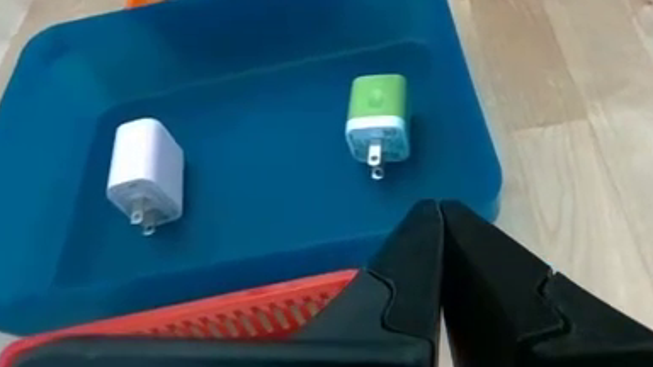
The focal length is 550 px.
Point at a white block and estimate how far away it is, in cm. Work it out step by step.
Position in the image: (145, 170)
Edges: (143, 233), (147, 118)
Size in the image = √((147 − 143)² + (233 − 118)²) = 115 px
Physical size ≈ 6.4 cm
Distance from the camera = focal length × physical size / size in the image = 550 × 6.4 / 115 = 30.6 cm
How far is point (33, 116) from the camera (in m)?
0.319
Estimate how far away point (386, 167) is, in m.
0.310
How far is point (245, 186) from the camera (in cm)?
32.0
